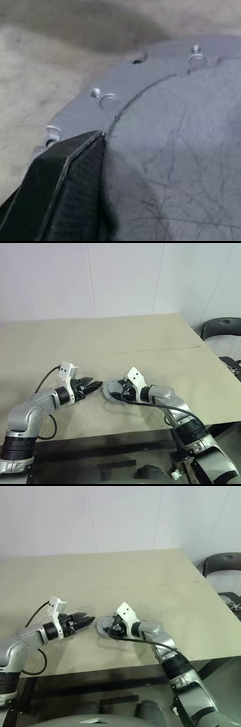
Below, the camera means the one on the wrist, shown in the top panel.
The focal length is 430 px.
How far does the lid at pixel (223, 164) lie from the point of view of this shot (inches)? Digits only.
3.8

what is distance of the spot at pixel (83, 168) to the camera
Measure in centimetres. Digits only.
8.9

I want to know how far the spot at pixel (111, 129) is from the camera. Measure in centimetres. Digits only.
11.0

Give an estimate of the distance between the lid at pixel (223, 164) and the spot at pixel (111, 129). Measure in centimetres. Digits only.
3.0

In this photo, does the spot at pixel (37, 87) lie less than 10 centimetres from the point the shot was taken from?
No.

